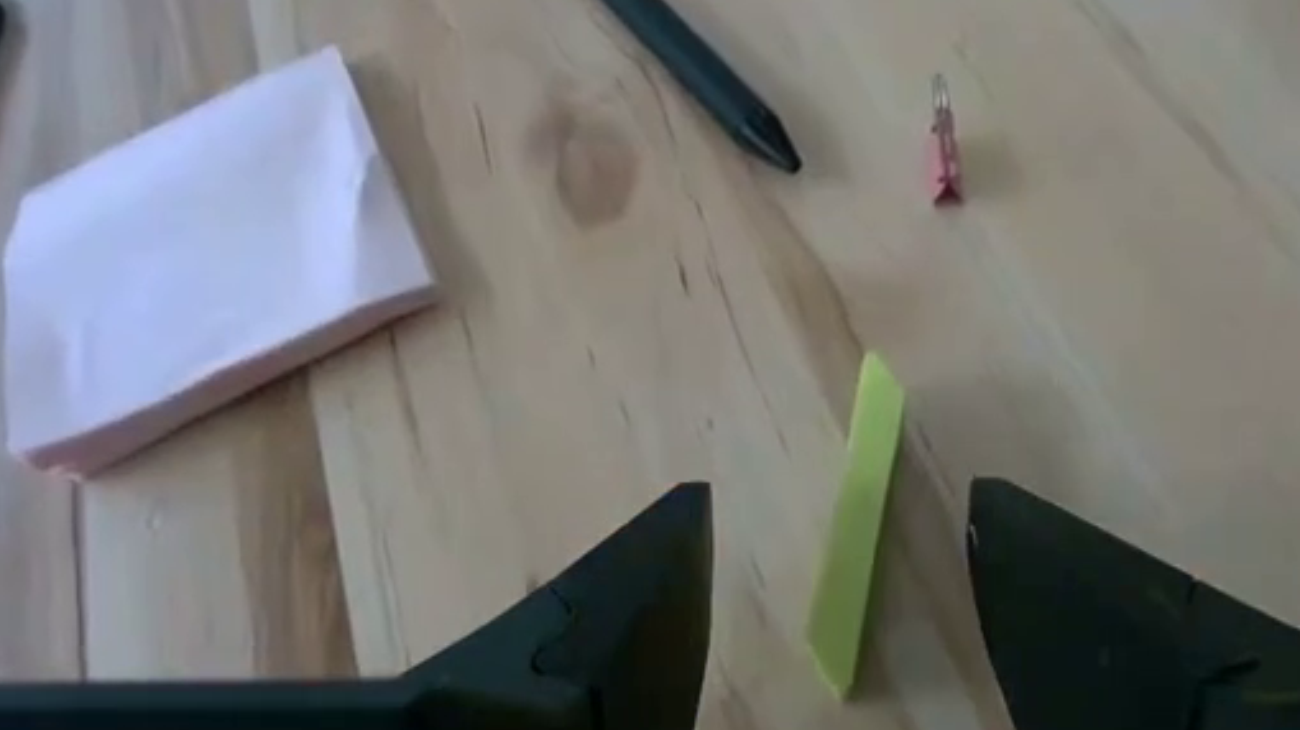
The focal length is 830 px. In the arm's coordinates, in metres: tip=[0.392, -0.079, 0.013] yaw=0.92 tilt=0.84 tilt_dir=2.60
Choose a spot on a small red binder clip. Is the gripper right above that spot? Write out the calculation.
Small red binder clip: pixel (938, 146)
Where the gripper would land: (859, 570)
Error right in the image ≈ 0.018 m
Error up in the image ≈ 0.083 m
Image right, in the arm's axes = (cos(yaw), sin(yaw)) = (cos(0.92), sin(0.92)) = (0.606, 0.796)
Image up, in the arm's axes = (-sin(yaw), cos(yaw)) = (-0.796, 0.606)
Move = error right × image right + error up × image up = 0.018 × (0.606, 0.796) + 0.083 × (-0.796, 0.606) = (-0.055, 0.065) m
Target = tip + move = (0.392, -0.079) + (-0.055, 0.065) = (0.337, -0.014) m
Distance to move = √((-0.055)² + 0.065²) = 0.085 m
Lined up (within 0.02 m)? 0.085 ≥ 0.02, so no
